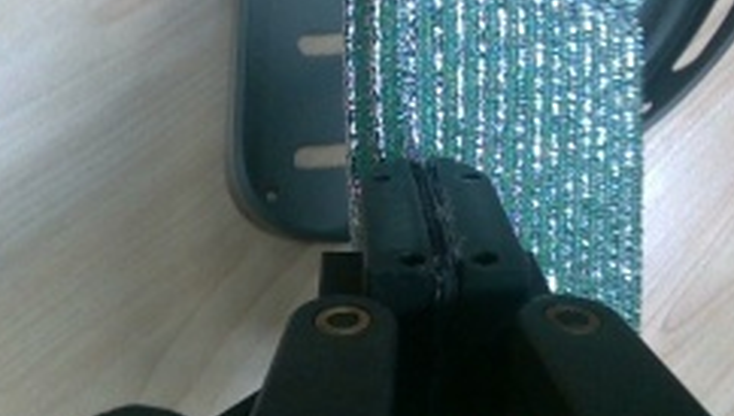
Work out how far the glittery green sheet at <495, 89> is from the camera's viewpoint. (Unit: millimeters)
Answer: 153 millimeters.
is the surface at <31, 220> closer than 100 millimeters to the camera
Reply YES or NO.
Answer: NO.
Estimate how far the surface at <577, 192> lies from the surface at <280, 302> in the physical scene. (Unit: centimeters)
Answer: 11.1 centimeters.
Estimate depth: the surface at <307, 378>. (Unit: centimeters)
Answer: 6.5 centimeters.
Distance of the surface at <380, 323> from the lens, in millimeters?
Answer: 74 millimeters.
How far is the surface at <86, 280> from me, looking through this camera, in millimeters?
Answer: 214 millimeters.
